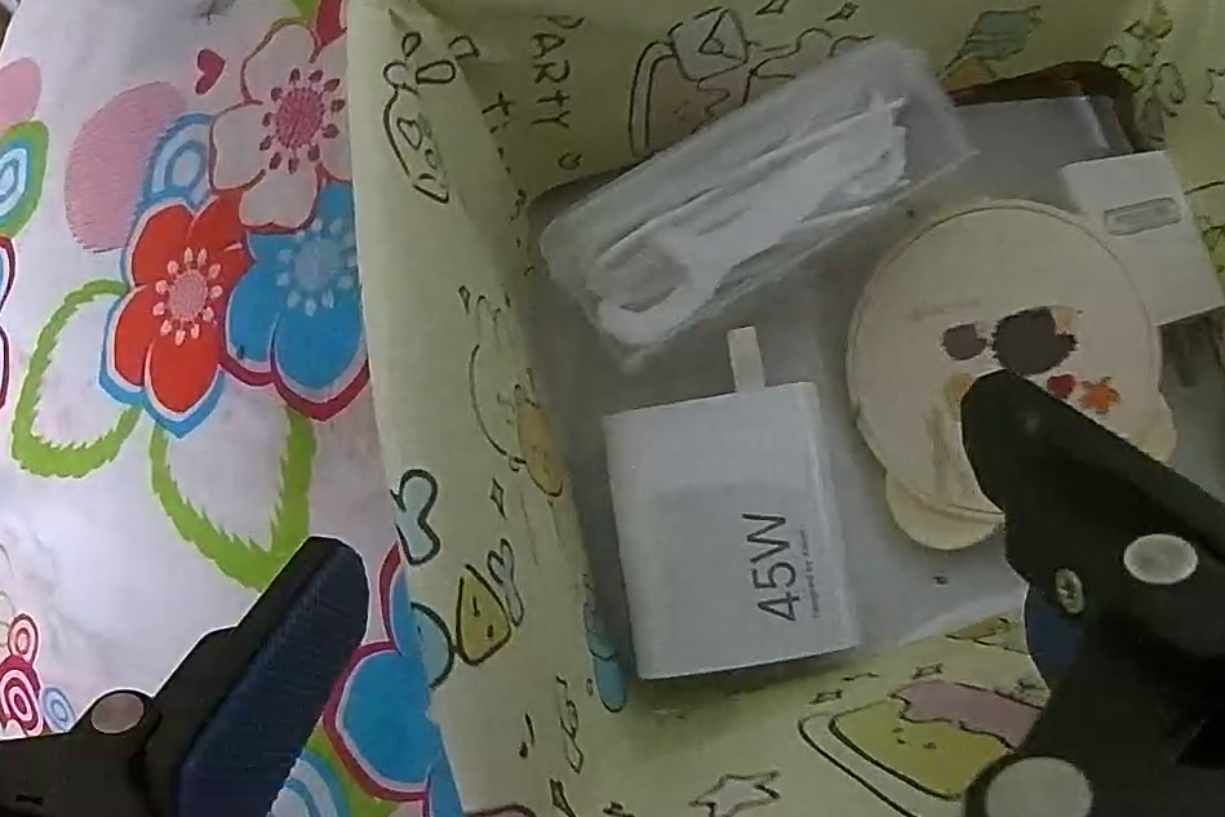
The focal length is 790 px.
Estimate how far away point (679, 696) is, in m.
0.15
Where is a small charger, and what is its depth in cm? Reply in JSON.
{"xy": [722, 492], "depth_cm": 15.5}
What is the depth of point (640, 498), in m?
0.16
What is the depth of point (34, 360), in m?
0.20
